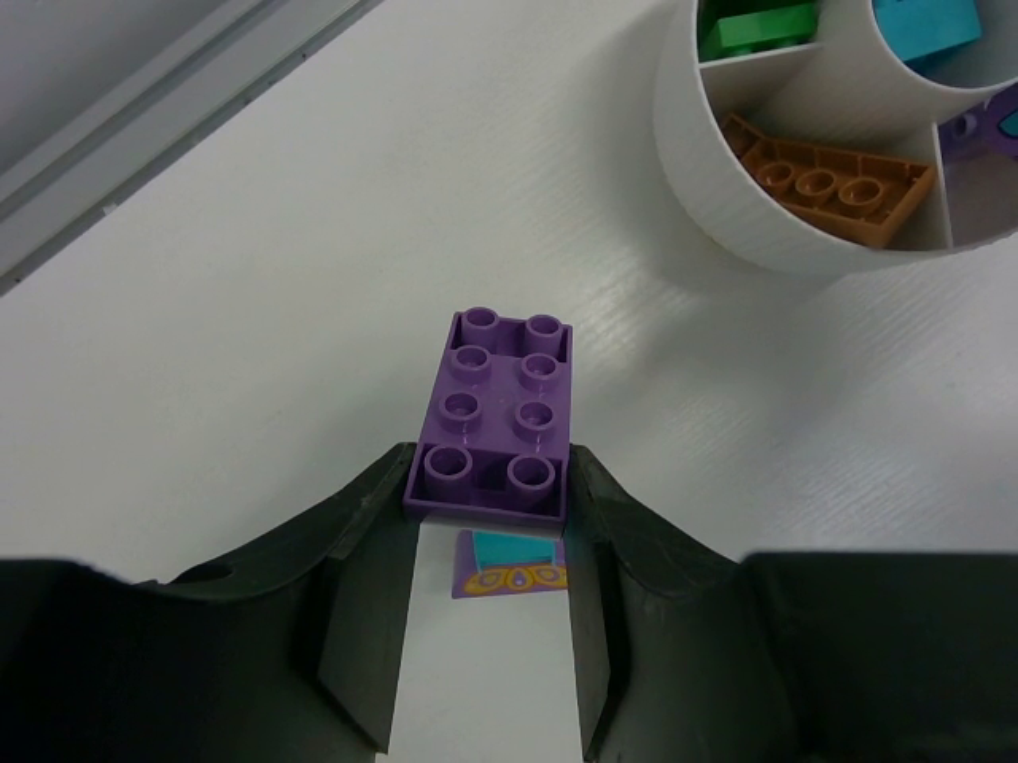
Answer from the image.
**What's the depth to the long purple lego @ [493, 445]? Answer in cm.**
It's 12.6 centimetres away.

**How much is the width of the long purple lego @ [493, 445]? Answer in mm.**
roughly 30 millimetres

